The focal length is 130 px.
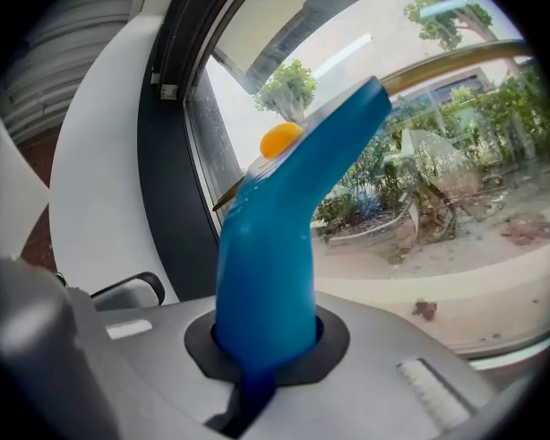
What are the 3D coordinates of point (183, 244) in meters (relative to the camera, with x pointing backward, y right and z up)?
(-0.223, -0.170, -0.045)

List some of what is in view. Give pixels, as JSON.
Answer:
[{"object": "blue handle", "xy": [270, 254]}]

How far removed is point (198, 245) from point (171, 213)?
78 millimetres

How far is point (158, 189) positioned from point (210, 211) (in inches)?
4.29

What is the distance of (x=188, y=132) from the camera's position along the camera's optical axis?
10.13 inches

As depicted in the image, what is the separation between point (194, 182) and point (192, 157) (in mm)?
61

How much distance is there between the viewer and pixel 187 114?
0.849 feet

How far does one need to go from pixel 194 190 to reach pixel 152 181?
0.279ft

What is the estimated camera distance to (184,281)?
0.697 ft

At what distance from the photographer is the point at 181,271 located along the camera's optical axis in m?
0.212

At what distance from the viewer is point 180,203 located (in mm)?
231

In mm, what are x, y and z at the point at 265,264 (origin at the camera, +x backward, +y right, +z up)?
(-48, -3, -16)

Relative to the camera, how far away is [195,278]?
0.226 m

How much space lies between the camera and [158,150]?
0.693 feet

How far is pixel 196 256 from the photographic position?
0.768 ft
